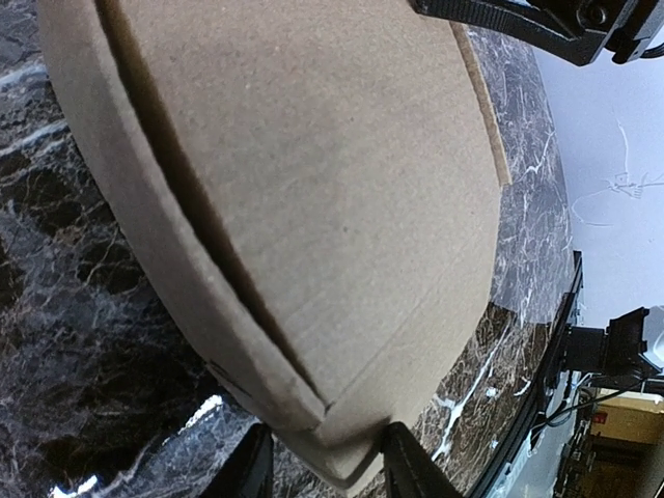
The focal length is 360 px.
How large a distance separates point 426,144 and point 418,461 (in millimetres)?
82

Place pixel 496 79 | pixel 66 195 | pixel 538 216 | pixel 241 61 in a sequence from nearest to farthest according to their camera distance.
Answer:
pixel 241 61, pixel 66 195, pixel 496 79, pixel 538 216

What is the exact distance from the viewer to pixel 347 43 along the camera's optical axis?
0.249ft

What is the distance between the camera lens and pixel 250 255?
0.062 m

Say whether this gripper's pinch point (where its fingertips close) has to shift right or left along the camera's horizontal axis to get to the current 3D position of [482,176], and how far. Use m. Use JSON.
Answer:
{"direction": "right", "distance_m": 0.056}

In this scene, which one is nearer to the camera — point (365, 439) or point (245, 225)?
point (245, 225)

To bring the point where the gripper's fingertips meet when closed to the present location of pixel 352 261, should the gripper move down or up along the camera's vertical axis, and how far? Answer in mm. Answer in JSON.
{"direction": "up", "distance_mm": 52}

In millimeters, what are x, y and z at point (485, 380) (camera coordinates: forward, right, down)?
(246, 127, 101)

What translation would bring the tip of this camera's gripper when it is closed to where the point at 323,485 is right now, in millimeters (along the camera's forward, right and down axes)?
(49, -2, 55)

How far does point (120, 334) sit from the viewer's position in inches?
3.58

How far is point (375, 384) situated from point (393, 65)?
0.084m

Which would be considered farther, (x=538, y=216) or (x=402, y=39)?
(x=538, y=216)

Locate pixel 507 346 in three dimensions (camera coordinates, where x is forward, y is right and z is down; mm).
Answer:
(276, 162, 83)

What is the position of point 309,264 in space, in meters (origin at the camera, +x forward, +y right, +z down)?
(0.070, -0.003, 0.003)

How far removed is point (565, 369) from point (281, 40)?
0.524m

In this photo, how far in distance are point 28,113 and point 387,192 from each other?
103mm

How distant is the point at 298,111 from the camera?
0.068 m

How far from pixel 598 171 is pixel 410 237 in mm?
563

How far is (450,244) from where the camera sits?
0.106m

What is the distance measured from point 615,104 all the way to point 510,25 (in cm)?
49.9

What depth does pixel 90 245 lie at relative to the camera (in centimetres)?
8.6

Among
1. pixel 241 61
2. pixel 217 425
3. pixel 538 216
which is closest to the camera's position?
pixel 241 61

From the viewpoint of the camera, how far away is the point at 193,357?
0.106 meters

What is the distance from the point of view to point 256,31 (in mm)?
62

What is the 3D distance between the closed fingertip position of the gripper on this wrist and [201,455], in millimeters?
50

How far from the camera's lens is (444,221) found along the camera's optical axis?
0.103 metres

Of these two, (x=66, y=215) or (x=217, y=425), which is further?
(x=217, y=425)
